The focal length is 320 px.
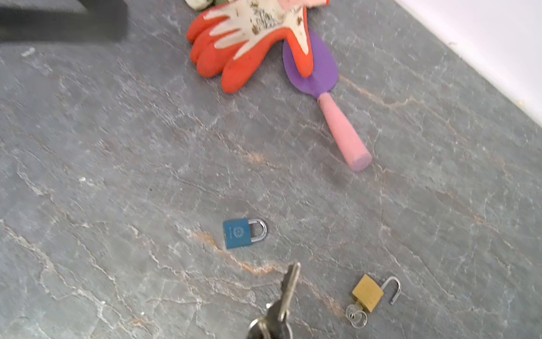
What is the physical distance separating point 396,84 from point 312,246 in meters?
0.255

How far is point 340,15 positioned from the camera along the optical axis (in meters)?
0.483

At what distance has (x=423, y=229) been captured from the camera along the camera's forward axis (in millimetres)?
356

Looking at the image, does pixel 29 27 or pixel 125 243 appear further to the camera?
pixel 125 243

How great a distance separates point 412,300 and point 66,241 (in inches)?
13.23

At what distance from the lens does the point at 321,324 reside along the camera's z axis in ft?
0.956

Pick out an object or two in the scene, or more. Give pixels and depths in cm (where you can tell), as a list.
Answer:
- grey stone-look table [6,209]: 28.1 cm
- small silver key [288,290]
- small brass padlock [367,293]: 30.2 cm

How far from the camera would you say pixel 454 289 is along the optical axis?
1.093 ft

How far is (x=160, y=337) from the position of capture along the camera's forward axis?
26.1cm

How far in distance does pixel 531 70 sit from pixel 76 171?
0.607 meters

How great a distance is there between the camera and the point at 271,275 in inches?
11.87

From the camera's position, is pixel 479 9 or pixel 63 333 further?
pixel 479 9

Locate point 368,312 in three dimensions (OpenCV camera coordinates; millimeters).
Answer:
(94, 129, 299)

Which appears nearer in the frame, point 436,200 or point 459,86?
point 436,200

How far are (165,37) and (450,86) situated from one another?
15.57 inches

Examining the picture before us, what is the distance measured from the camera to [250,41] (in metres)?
0.388

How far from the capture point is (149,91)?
0.362m

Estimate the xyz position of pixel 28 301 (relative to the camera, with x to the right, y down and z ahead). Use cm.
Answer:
(-20.0, 10.2, 25.4)
